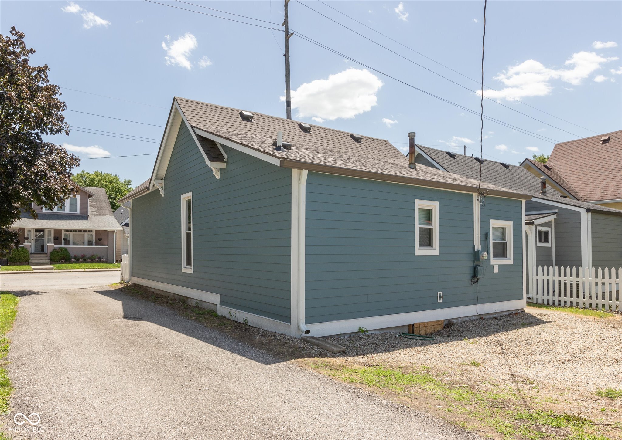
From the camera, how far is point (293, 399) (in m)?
4.93

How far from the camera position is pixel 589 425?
4.31 meters

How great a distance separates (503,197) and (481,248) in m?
1.72

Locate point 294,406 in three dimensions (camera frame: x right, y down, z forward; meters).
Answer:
(-0.18, 2.04, 4.73)

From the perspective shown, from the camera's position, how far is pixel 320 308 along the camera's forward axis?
7.94 metres

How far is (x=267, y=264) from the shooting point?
8.56 metres

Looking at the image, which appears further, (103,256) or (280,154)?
(103,256)

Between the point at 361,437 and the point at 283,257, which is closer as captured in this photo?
the point at 361,437

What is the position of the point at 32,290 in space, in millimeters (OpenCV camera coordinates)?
(-10732, 2714, 16688)

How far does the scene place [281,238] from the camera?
8.12 m

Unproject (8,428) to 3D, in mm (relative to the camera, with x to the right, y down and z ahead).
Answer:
(-2893, 1999, 4133)

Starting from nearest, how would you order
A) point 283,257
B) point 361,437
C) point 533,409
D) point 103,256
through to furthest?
1. point 361,437
2. point 533,409
3. point 283,257
4. point 103,256

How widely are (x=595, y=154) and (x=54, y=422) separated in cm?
2834

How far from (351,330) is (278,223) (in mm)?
2502

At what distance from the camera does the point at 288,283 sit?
790 centimetres

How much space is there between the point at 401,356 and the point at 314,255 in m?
2.29

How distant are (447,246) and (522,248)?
3.36 metres

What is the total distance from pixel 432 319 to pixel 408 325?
77 centimetres

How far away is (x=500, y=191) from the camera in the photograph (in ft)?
37.0

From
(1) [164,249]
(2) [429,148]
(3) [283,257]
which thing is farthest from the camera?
(2) [429,148]

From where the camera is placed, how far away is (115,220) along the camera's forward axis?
117ft

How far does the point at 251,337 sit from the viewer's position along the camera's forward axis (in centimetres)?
811
